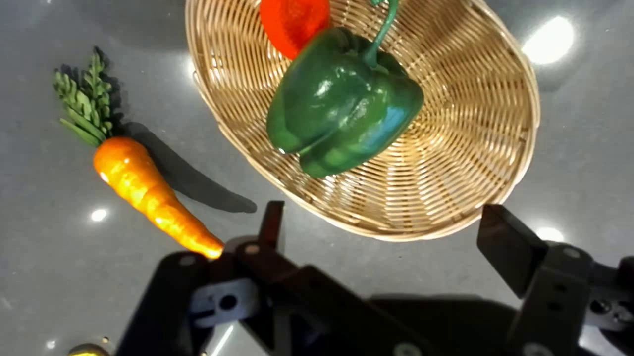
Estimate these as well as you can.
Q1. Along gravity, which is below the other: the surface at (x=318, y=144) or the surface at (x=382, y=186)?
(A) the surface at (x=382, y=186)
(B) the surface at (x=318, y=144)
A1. A

